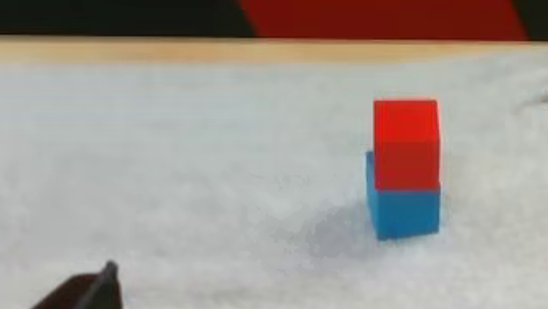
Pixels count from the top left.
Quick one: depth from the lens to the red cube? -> 0.585 m
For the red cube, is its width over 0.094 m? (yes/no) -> No
